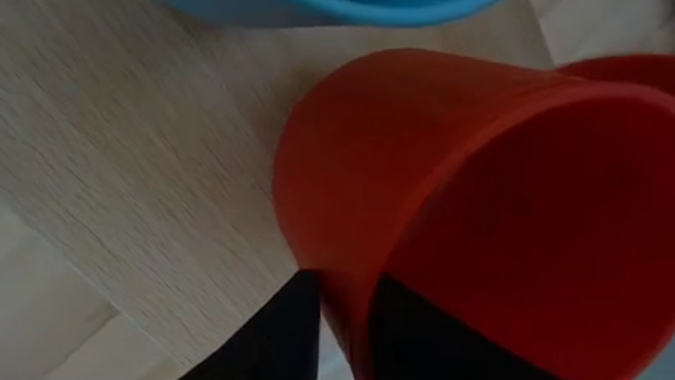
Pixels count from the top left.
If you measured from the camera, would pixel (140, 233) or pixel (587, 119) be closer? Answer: pixel (587, 119)
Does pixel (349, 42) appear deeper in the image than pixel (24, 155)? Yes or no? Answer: yes
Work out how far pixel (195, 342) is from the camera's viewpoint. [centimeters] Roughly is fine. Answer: about 16 cm
